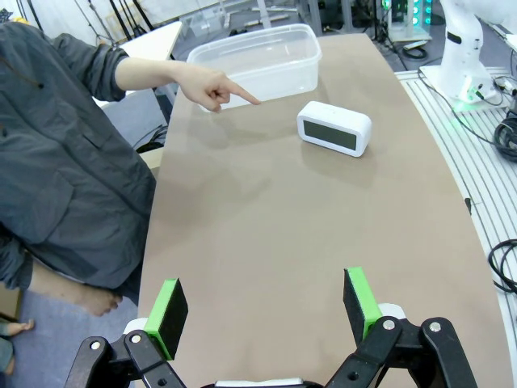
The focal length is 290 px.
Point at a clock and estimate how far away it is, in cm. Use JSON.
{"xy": [342, 129], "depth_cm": 50.1}
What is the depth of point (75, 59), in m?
0.485
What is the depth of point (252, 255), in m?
0.480
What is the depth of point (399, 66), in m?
2.012
